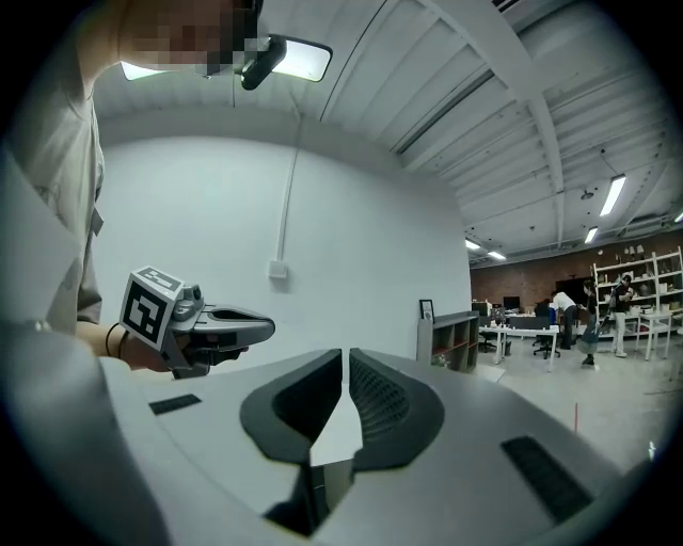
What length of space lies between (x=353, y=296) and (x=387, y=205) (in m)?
0.759

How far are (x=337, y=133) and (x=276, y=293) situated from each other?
52.03 inches

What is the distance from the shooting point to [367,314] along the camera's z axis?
992 millimetres

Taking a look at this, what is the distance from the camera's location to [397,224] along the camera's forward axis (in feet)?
3.916

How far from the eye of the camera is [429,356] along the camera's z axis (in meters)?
1.027

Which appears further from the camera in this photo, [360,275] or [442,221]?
[442,221]

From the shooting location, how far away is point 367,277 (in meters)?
1.022

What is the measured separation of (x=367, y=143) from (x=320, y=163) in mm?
589

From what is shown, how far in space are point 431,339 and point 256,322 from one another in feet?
3.895

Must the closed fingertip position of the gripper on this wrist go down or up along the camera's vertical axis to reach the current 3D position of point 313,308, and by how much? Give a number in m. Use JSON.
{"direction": "down", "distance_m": 0.146}

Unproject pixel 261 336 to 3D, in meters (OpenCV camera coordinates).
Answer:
(-0.120, 0.092, 0.208)

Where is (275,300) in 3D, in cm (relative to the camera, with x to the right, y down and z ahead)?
(-35.8, 14.3, 78.4)

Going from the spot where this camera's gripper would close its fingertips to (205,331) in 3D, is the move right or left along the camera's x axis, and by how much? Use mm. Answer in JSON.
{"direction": "left", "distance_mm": 165}

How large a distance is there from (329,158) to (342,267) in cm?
80.0

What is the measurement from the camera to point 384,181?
120.5 centimetres

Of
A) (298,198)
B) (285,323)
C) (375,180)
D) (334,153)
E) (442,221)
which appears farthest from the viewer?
(442,221)

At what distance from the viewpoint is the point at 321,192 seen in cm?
96.0

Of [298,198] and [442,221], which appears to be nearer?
[298,198]

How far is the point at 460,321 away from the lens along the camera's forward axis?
1.218 metres

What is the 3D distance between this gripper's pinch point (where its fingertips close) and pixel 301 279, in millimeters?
779

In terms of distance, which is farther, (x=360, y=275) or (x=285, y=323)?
(x=360, y=275)

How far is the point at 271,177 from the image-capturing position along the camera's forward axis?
0.838 metres

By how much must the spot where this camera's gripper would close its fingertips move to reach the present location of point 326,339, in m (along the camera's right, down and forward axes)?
(-0.103, 0.327, 0.760)

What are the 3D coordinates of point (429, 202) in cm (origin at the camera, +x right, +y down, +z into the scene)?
(84.2, -70.7, 143.7)

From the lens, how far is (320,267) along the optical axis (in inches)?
35.55

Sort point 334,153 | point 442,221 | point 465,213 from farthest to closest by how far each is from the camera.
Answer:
point 465,213, point 442,221, point 334,153

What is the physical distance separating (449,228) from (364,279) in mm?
1253
